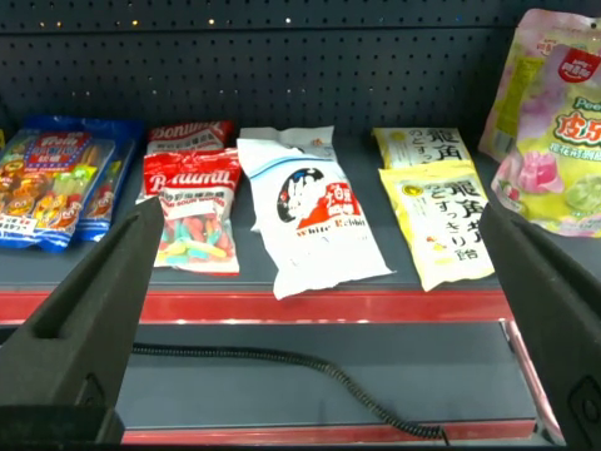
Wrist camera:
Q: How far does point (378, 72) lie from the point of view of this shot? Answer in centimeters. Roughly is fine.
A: Point (378, 72) sits 56 centimeters from the camera.
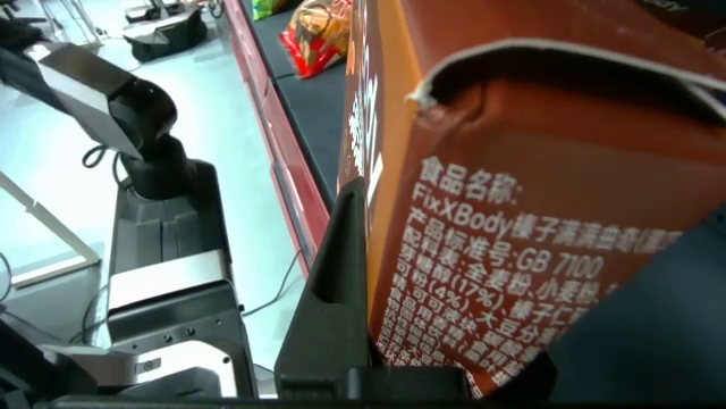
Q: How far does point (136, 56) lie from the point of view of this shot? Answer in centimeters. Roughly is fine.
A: Point (136, 56) sits 272 centimeters from the camera.
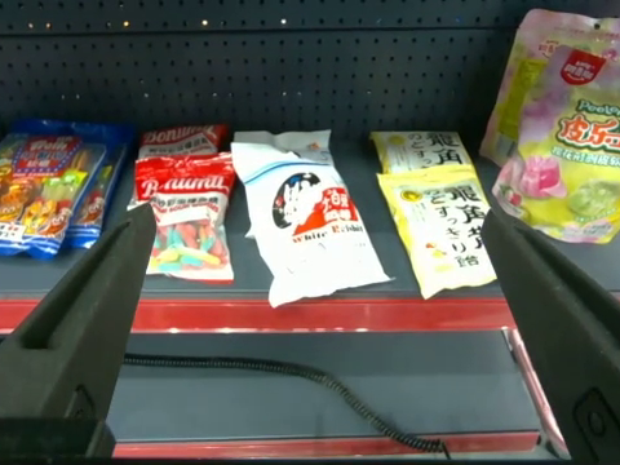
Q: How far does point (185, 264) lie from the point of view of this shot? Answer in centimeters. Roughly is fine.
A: Point (185, 264) sits 45 centimeters from the camera.
